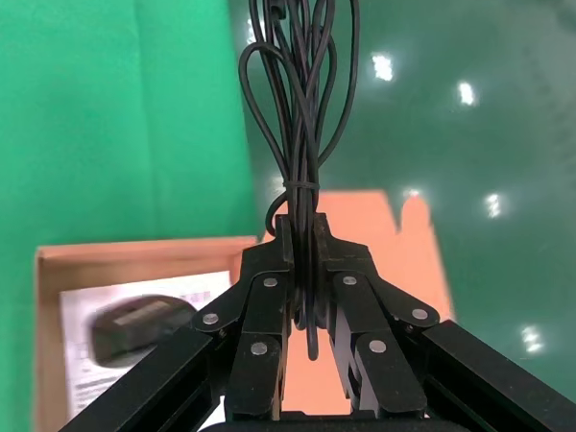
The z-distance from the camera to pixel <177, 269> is thirty-six centimetres.
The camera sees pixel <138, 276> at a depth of thirty-four centimetres.
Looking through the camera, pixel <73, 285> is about thirty-two centimetres away.
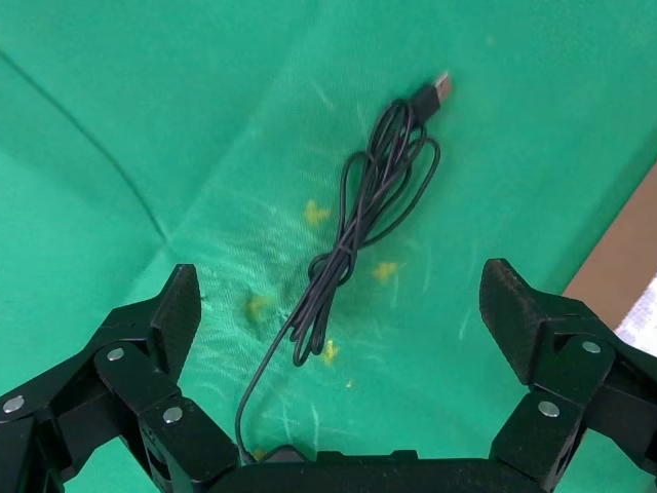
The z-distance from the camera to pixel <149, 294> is twenty-three centimetres.
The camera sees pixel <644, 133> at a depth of thirty centimetres.
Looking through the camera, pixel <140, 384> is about nine centimetres away.
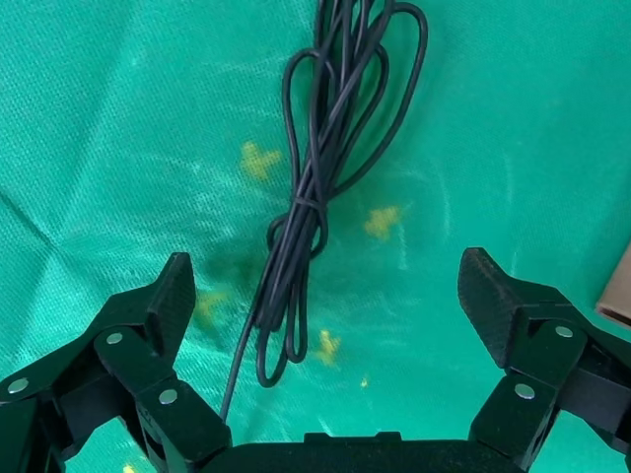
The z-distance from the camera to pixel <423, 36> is sixteen centimetres.
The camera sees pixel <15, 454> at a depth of seven centimetres.
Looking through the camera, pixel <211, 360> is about seventeen centimetres away.
